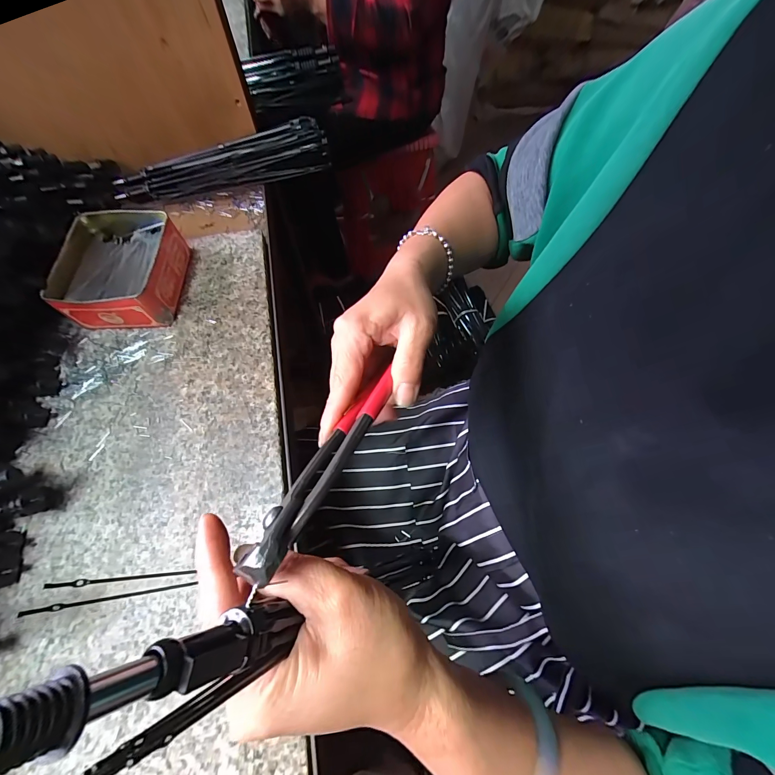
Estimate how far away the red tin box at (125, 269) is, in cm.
34.9
